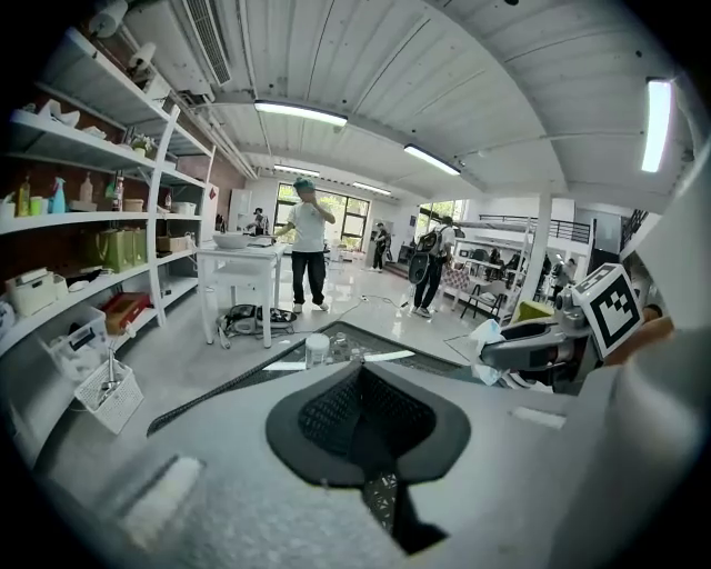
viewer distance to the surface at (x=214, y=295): 189 cm
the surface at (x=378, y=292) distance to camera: 330 cm
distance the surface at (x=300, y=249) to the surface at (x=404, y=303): 196 cm
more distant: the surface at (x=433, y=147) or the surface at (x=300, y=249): the surface at (x=433, y=147)
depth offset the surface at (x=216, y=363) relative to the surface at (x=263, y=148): -212 cm
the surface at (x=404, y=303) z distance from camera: 287 cm
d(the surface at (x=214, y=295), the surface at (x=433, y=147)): 425 cm
